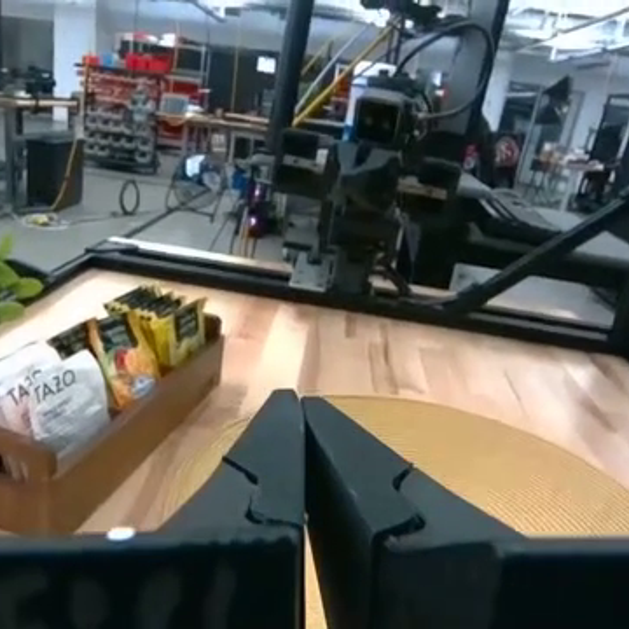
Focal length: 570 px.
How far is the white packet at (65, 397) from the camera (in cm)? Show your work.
Physical span ≈ 5.7 cm
Edges: (50, 365), (85, 441)
Span in pixels = √((85 − 50)² + (441 − 365)²) = 84 px
Distance from the camera = focal length × physical span / span in pixels = 570 × 5.7 / 84 = 38.7 cm
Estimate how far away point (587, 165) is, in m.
3.860
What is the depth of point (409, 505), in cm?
6.5
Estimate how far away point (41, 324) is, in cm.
65.5
